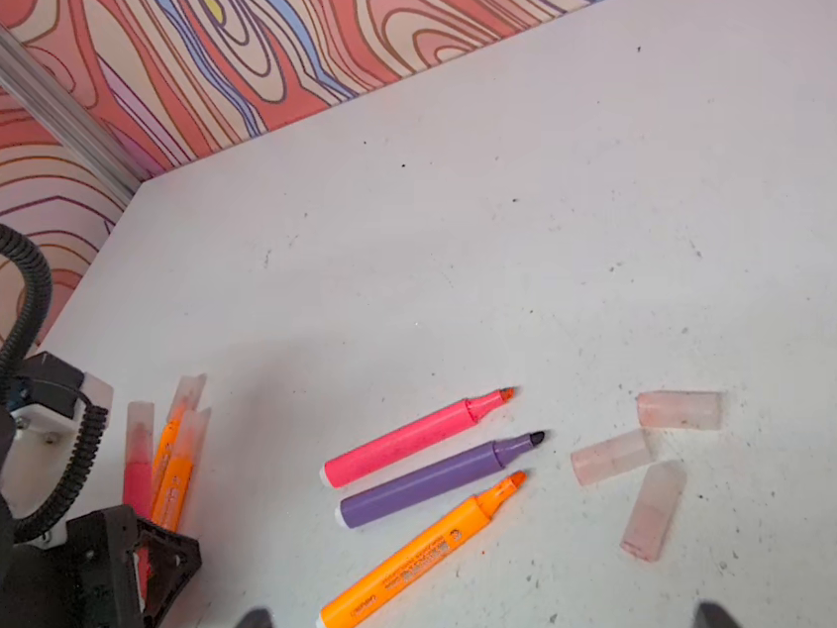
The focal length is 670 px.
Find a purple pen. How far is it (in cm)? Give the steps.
Pixel: (479, 460)
Edge pixels: (338, 516), (545, 437)
Apparent size = √((545 − 338)² + (516 − 437)²) = 222 px
Real size ≈ 11.9 cm
Distance = focal length × real size / apparent size = 670 × 11.9 / 222 = 35.9 cm
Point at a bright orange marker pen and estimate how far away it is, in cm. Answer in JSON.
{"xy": [466, 522], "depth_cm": 32.6}
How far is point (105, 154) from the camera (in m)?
0.853
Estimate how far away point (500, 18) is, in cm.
66.3
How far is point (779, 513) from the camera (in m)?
0.272
